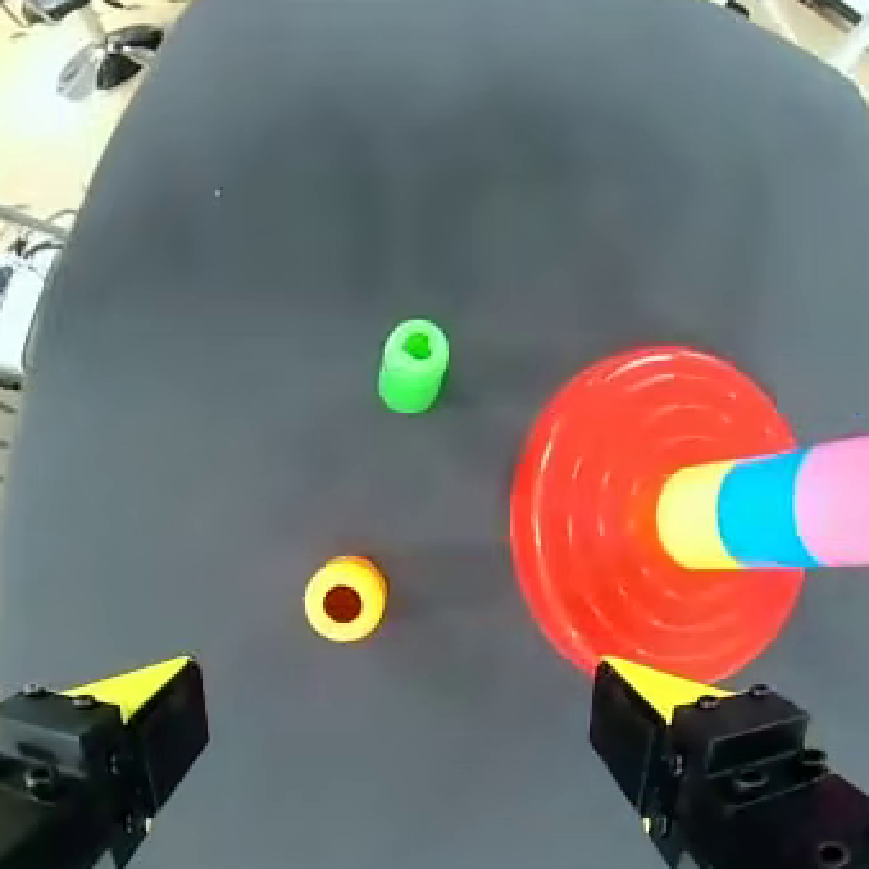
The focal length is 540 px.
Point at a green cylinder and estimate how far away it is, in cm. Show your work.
Position in the image: (416, 347)
Endpoints: (380, 366), (444, 366)
Span in pixels = 444 − 380 = 64 px
Actual span ≈ 2.4 cm
Depth = focal length × actual span ÷ span in pixels = 540 × 2.4 ÷ 64 = 20.2 cm
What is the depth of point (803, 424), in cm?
26.0
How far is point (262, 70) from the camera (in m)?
0.270
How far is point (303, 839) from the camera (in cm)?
22.2
